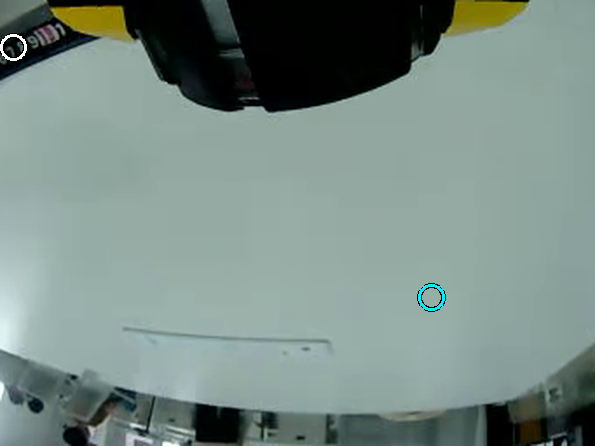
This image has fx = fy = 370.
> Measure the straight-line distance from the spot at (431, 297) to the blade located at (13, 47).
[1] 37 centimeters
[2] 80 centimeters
[1]
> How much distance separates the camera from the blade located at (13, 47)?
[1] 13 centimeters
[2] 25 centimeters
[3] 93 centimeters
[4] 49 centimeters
[1]
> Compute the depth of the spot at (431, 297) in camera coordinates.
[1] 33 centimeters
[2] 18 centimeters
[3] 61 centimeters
[1]
